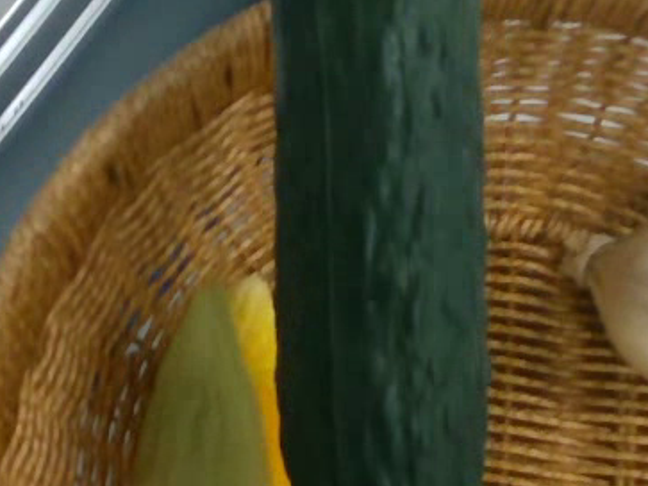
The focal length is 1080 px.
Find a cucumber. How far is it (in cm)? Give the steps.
Pixel: (381, 236)
Opposite edges: (279, 323), (484, 319)
Apparent size = √((484 − 279)² + (323 − 319)²) = 205 px
Real size ≈ 2.8 cm
Distance = focal length × real size / apparent size = 1080 × 2.8 / 205 = 14.8 cm
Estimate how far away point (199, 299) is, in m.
0.281
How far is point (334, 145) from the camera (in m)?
0.139
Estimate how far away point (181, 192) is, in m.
0.296
